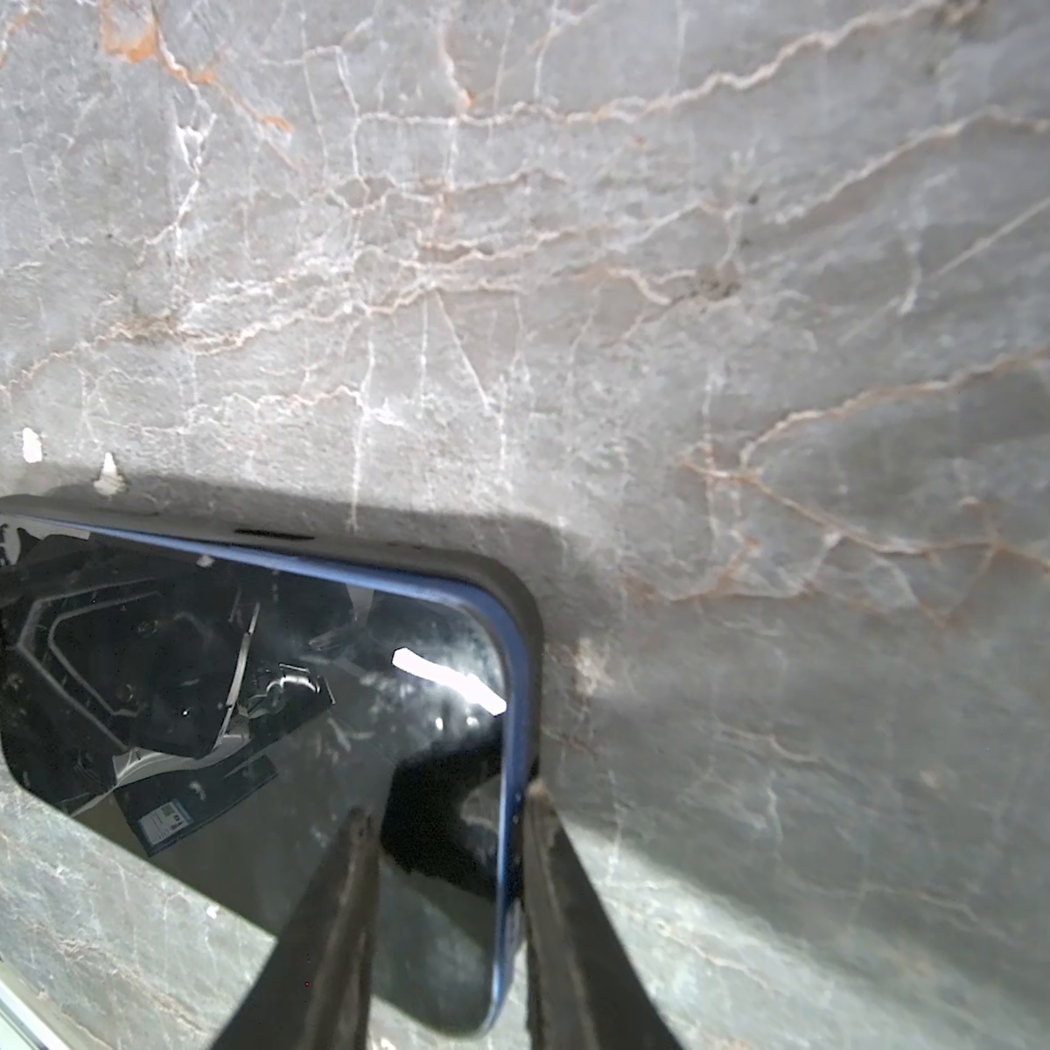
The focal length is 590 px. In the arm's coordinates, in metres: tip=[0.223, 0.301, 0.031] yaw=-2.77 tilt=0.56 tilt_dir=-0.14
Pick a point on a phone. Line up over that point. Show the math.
Phone: at (244, 683)
Where the gripper would land: (447, 829)
Offset right in the picture ≈ -0.043 m
Offset up in the picture ≈ 0.014 m
Picture right, in the arm's axes = (cos(yaw), sin(yaw)) = (cos(-2.77), sin(-2.77)) = (-0.932, -0.363)
Picture up, in the arm's axes = (-sin(yaw), cos(yaw)) = (0.363, -0.932)
Move = offset right * picture right + offset up * picture up = -0.043 * (-0.932, -0.363) + 0.014 * (0.363, -0.932) = (0.045, 0.003) m
Target = tip + move = (0.223, 0.301) + (0.045, 0.003) = (0.268, 0.304) m
Length of the move = sqrt(0.045^2 + 0.003^2) = 0.045 m
Lined up already (within 0.02 m)? 0.045 >= 0.02, so no
